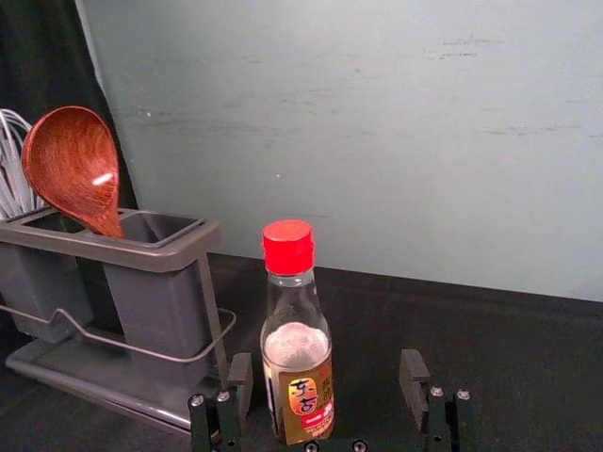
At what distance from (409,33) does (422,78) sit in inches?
3.14

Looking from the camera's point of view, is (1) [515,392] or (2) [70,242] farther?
(1) [515,392]

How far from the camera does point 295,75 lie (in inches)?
29.06

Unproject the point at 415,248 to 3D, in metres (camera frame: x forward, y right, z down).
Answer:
(0.799, 0.248, 0.046)

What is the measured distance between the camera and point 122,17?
0.807 m

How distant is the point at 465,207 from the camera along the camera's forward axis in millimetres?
730

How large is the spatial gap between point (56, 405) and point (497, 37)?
0.764 meters

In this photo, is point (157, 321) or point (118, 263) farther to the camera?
point (157, 321)

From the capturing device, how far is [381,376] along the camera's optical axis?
34.2 cm

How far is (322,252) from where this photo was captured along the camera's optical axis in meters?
0.883

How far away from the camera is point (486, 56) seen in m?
0.618

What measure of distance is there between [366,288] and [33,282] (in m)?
0.344

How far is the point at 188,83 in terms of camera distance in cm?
81.9

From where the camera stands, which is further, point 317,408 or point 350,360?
point 350,360

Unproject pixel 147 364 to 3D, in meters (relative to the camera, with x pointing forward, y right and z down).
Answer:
(0.283, -0.118, 0.106)

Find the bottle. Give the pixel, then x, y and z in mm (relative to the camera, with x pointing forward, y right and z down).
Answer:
(299, 377), at (235, -1, 96)

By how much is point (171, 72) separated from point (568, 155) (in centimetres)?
80.7

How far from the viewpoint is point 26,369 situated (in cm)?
33.8
